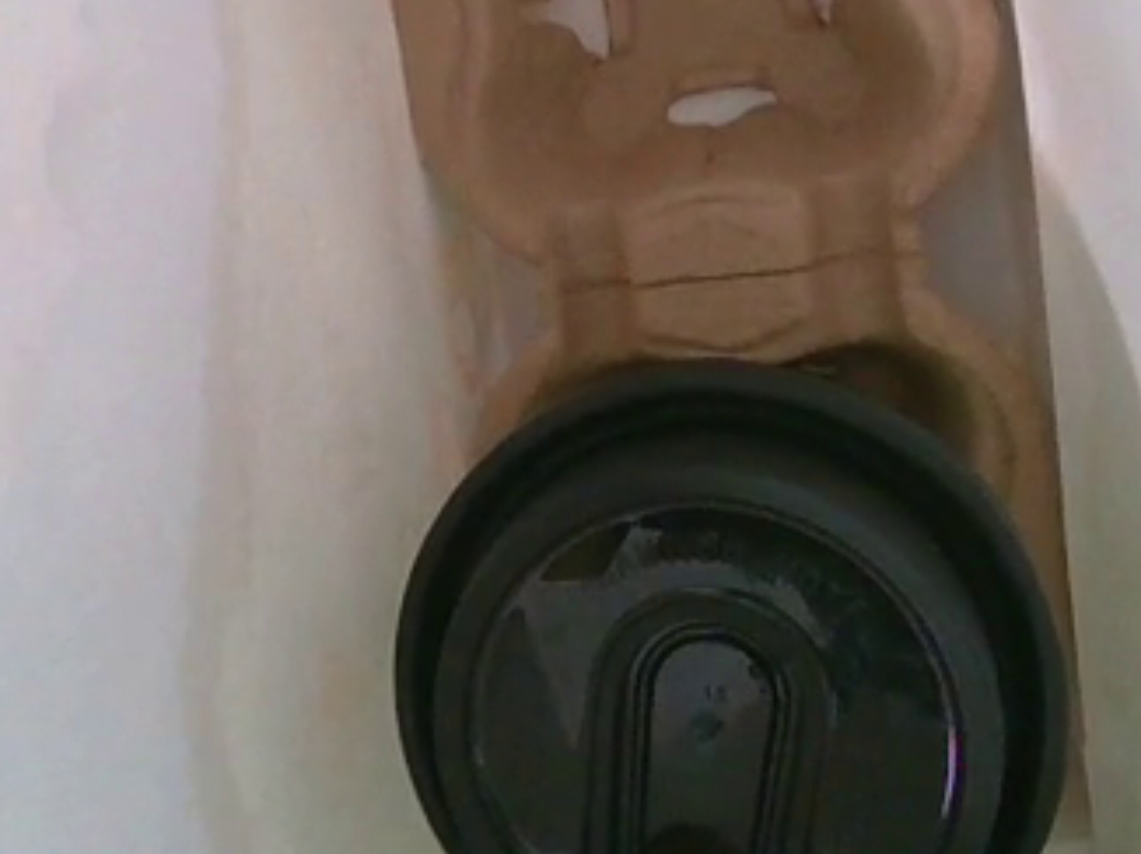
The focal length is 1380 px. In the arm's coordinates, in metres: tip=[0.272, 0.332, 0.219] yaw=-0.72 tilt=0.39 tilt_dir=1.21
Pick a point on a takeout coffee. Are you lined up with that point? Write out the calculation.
Takeout coffee: at (733, 691)
Spot straight below the gripper: (644, 476)
Offset right in the picture ~ 0.011 m
Offset up in the picture ~ -0.026 m
Picture right, in the arm's axes = (cos(yaw), sin(yaw)) = (cos(-0.72), sin(-0.72)) = (0.752, -0.659)
Picture up, in the arm's axes = (-sin(yaw), cos(yaw)) = (0.659, 0.752)
Move = offset right * picture right + offset up * picture up = 0.011 * (0.752, -0.659) + (-0.026) * (0.659, 0.752) = (-0.009, -0.027) m
Target = tip + move = (0.272, 0.332) + (-0.009, -0.027) = (0.263, 0.305) m
Distance to move = sqrt((-0.009)**2 + (-0.027)**2) = 0.028 m
Lined up (within 0.02 m)? 0.028 >= 0.02, so no
